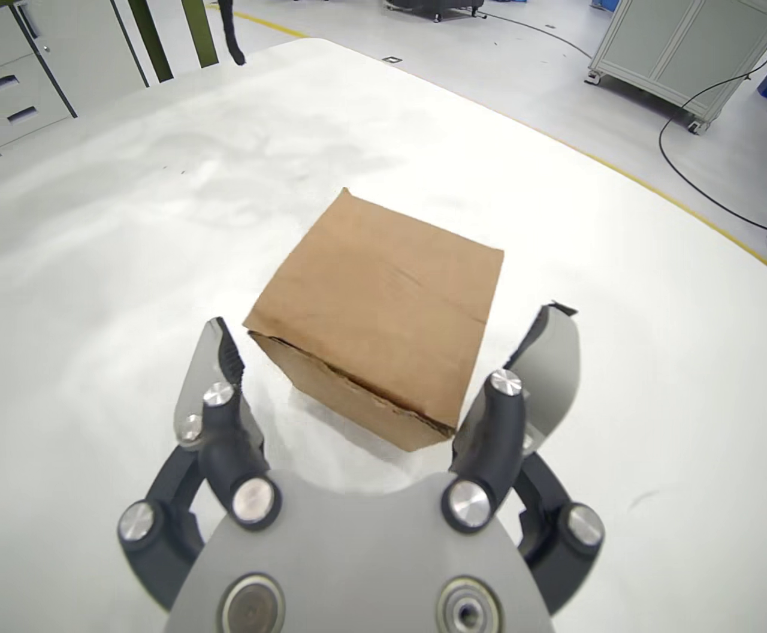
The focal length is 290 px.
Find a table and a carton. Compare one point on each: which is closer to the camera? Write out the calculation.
Table: pixel (118, 210), depth: about 25.2 cm
Carton: pixel (384, 312), depth: about 9.2 cm
Comparison: 9.2 < 25.2
Closer to the camera: carton
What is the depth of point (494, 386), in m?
0.08
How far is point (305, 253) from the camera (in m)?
0.10
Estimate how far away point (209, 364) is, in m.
0.09
